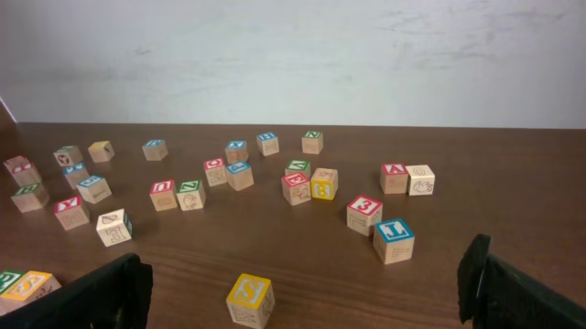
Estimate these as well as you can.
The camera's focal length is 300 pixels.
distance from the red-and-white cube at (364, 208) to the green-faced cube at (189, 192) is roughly 23.2 centimetres
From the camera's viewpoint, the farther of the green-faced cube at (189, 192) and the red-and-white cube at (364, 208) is the green-faced cube.
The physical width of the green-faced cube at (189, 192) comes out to 3.7 centimetres.
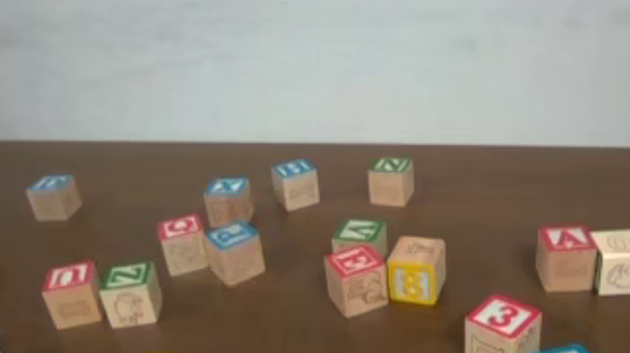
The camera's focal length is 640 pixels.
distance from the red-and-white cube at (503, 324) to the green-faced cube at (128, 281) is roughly 23.6 centimetres
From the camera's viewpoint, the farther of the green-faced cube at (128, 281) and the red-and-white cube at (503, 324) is the green-faced cube.
